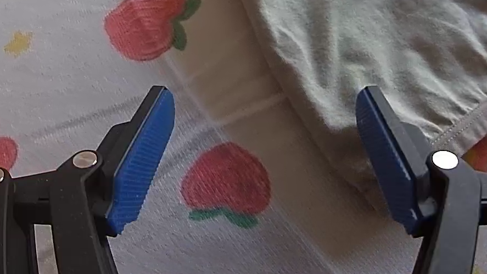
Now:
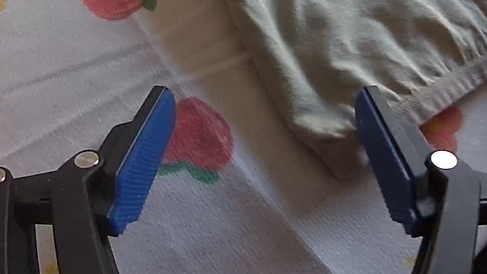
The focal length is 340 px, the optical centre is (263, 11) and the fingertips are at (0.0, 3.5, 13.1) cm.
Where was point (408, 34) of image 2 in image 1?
[444, 62]
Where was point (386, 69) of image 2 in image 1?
[424, 101]
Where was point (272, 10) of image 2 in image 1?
[307, 45]
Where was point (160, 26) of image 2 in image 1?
[191, 66]
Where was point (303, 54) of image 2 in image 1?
[339, 91]
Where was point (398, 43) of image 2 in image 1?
[435, 73]
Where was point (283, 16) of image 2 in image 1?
[318, 52]
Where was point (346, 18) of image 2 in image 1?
[381, 52]
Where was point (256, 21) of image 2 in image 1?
[289, 61]
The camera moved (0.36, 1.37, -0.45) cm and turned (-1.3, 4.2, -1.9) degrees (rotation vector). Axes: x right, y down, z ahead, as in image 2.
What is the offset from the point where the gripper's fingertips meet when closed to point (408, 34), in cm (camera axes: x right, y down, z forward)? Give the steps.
Match in image 1: (444, 62)
Lens distortion: too large to triangulate
Estimated depth ≈ 16.1 cm
Right of the camera ≈ 7.3 cm
Down from the camera ≈ 1.1 cm
From the fingertips = (right, down, depth) − fingertips = (7.3, 1.1, 16.1) − (0.0, 3.5, 13.1) = (7.3, -2.4, 3.0) cm
Between the fingers? no
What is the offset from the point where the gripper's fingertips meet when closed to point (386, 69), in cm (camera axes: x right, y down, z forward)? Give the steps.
Match in image 1: (424, 101)
Lens distortion: too large to triangulate
Estimated depth ≈ 14.4 cm
Right of the camera ≈ 5.5 cm
Down from the camera ≈ 2.6 cm
From the fingertips = (right, down, depth) − fingertips = (5.5, 2.6, 14.4) − (0.0, 3.5, 13.1) = (5.5, -0.9, 1.3) cm
Between the fingers? no
